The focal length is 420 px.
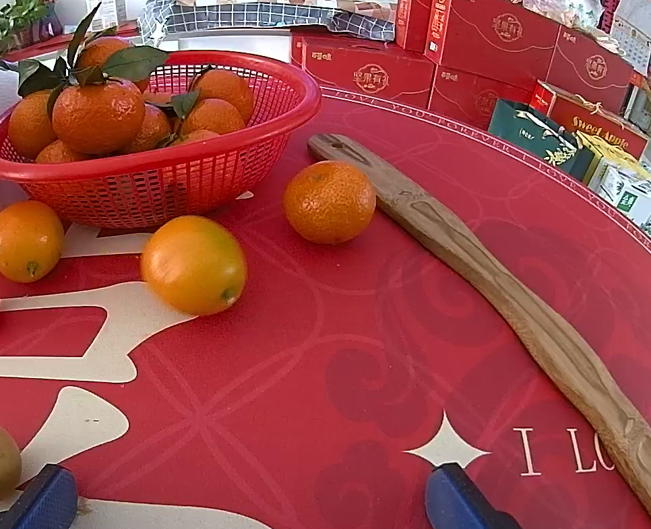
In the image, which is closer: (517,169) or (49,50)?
(517,169)

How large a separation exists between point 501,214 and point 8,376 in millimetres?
255

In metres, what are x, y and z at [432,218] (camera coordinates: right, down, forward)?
(0.052, -0.024, 0.196)

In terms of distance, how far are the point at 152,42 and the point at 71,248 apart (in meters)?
1.354

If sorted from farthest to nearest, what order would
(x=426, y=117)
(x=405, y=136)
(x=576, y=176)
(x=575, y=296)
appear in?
(x=576, y=176) → (x=426, y=117) → (x=405, y=136) → (x=575, y=296)

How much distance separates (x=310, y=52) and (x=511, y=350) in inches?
46.84

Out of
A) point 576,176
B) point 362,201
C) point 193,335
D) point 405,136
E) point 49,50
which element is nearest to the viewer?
point 193,335

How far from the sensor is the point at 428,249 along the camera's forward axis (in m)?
0.191

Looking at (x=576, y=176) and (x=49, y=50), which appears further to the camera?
(x=49, y=50)

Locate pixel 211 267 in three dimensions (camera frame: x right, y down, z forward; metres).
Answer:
(-0.035, 0.000, 0.126)

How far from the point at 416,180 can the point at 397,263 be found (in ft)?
0.266

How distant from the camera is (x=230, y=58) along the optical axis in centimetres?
23.6

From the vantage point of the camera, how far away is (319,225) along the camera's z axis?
16.5 cm

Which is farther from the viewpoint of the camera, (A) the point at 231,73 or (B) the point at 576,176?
(B) the point at 576,176

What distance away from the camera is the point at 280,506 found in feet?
0.321

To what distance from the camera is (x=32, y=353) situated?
0.120m

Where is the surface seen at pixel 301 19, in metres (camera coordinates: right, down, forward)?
(-0.039, -0.827, 1.216)

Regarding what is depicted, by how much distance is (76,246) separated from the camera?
0.163 meters

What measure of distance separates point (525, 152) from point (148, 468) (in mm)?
355

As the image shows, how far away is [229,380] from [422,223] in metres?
0.116

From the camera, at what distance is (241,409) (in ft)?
0.389

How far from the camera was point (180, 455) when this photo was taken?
0.104 meters

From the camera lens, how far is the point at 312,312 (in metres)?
0.152
